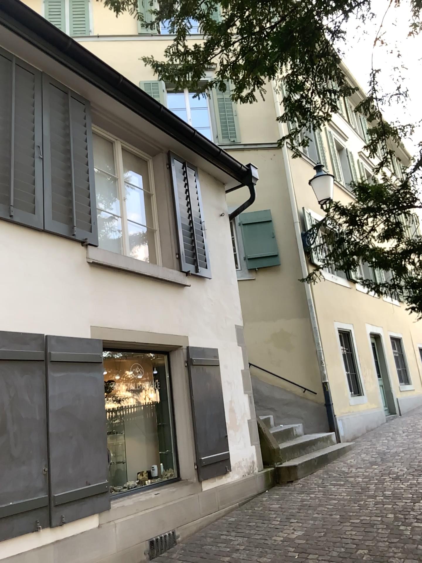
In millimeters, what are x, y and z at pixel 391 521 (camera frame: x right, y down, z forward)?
(1675, 2251, 4406)

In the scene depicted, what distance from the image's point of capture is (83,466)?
3.82m

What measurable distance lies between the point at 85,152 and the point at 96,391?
239 centimetres

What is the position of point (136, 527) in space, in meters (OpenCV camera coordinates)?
(-0.67, 2.19, 4.17)

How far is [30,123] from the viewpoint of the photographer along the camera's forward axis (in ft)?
13.9

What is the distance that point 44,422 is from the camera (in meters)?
3.62

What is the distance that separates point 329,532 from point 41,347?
3047 millimetres

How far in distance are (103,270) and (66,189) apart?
0.84 meters

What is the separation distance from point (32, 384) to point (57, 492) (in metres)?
0.83

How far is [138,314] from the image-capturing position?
495cm

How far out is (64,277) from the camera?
4195 millimetres

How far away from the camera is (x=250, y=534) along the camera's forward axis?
4.48m

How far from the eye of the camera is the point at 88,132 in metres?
4.89

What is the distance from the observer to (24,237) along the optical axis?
3928mm

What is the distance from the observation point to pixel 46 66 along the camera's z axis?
14.6 feet

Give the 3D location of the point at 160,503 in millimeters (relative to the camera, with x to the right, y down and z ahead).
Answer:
(-491, 2137, 4512)
